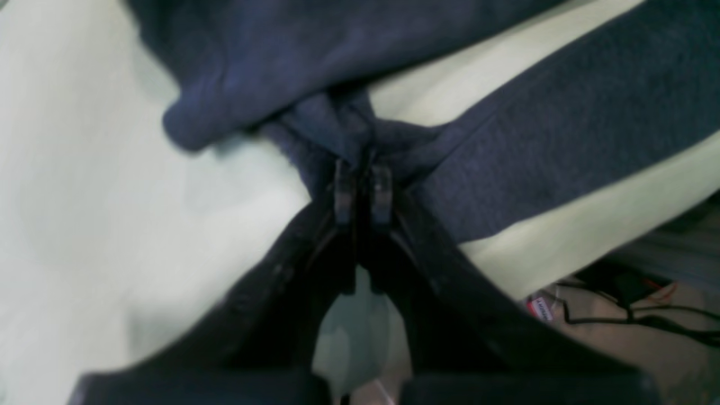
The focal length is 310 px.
In the depth comparison of the spot at column 32, row 349 and the spot at column 190, row 23, the closer one is the spot at column 190, row 23.
In the real scene, the spot at column 190, row 23 and the spot at column 32, row 349 are separated by 165mm, point to point.
From the viewpoint of this photo, the spot at column 439, row 155 is 123mm away.
Going straight from the spot at column 123, row 29 to the spot at column 382, row 113 covers 112mm.
